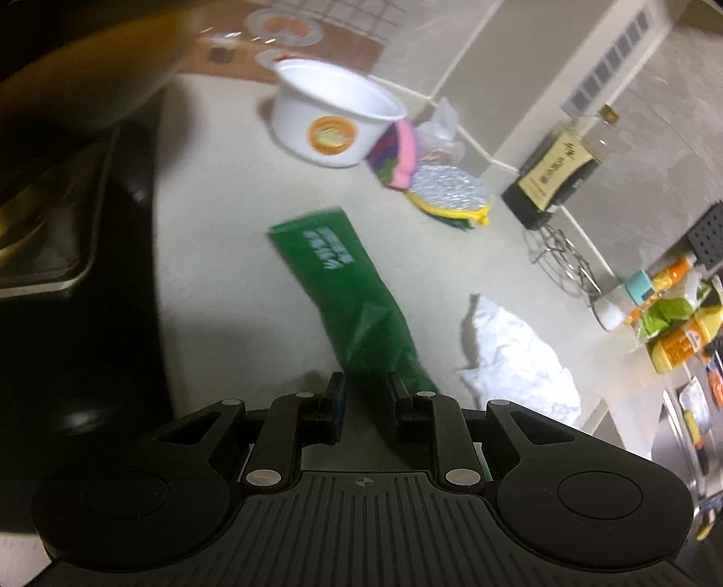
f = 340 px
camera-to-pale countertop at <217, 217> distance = 228 mm
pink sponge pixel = <402, 154>
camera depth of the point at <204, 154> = 263 mm
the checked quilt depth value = can't see any checked quilt
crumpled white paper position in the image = <520, 361>
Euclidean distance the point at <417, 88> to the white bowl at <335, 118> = 366 mm
